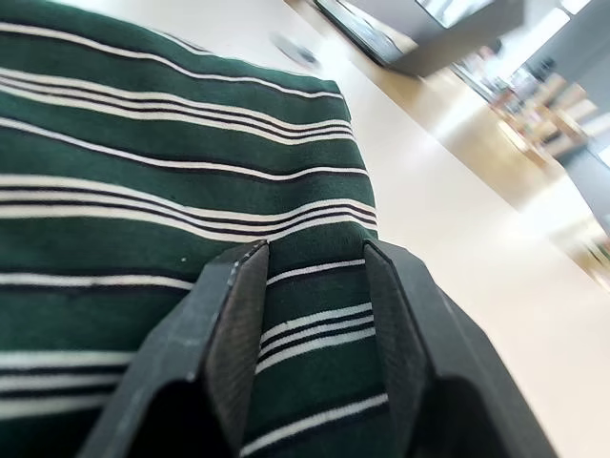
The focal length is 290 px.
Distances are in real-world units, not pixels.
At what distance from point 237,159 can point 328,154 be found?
39mm

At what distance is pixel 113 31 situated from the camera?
10.5cm

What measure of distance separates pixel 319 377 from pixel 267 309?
2.6 centimetres

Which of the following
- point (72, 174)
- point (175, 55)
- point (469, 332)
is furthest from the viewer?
point (175, 55)

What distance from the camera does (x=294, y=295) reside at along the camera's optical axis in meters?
0.094

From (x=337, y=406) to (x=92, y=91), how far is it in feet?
0.419

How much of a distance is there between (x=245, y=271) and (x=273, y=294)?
2.4 cm

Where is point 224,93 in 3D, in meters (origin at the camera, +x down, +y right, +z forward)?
(-0.062, -0.034, 0.121)

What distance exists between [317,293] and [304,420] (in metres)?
0.036

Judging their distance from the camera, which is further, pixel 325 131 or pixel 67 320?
pixel 325 131

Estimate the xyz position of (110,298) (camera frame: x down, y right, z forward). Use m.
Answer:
(0.013, -0.048, 0.070)

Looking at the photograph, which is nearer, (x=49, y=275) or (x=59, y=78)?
(x=49, y=275)

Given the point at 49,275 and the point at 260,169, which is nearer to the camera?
the point at 49,275

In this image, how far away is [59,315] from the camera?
65 mm

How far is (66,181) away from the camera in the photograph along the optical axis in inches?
3.06

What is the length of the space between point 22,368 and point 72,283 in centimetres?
2.0

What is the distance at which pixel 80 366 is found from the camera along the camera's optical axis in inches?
2.44

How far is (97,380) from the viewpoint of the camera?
6.1 centimetres

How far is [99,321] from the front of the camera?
0.220ft

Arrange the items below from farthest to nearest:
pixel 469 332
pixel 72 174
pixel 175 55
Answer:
1. pixel 175 55
2. pixel 72 174
3. pixel 469 332

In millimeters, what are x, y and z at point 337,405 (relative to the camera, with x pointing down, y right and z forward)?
(43, 8, 77)

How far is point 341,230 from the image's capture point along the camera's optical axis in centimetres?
10.5

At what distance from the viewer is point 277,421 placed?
0.075m
